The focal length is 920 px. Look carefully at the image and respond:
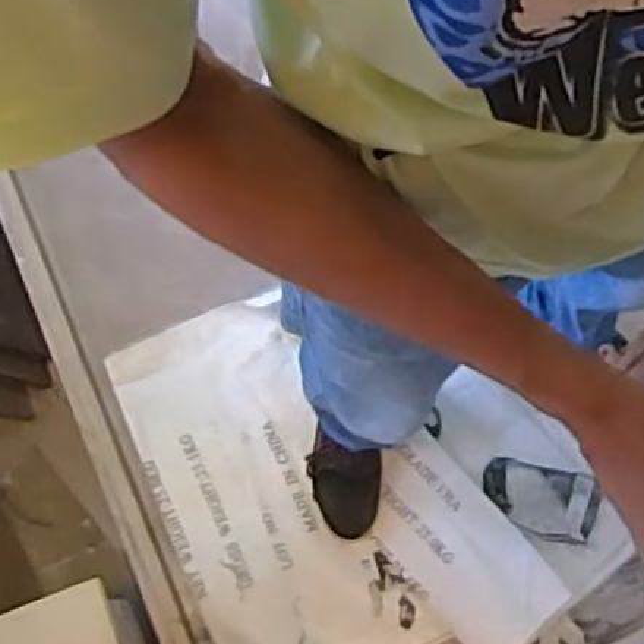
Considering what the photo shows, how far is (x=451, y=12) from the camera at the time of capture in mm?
277

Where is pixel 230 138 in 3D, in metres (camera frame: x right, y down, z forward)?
(-0.038, -0.079, 0.400)

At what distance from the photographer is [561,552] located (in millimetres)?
1229

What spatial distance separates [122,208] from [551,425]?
0.737 metres

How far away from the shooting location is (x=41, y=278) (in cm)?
140.1

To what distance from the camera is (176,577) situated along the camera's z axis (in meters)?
1.281

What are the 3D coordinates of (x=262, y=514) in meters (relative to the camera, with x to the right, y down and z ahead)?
(-0.081, 0.271, 1.302)

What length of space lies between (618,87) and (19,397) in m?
1.514

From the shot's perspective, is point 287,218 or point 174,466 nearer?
point 287,218

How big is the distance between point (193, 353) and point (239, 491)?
21.4cm

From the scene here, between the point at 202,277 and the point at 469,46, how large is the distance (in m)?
1.137

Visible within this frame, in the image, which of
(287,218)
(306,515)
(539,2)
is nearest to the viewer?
(539,2)

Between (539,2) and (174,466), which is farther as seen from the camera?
(174,466)

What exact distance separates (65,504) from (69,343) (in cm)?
50.4

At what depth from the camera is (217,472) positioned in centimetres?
132.7

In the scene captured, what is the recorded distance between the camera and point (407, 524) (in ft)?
4.173

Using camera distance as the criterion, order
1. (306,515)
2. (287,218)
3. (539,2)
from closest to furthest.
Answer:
(539,2) → (287,218) → (306,515)

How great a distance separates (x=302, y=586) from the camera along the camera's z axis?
4.176ft

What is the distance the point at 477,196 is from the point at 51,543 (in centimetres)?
145.3

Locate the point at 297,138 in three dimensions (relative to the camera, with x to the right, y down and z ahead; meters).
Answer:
(-0.010, -0.082, 0.413)

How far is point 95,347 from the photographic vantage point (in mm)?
1383

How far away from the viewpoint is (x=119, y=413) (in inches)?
53.30
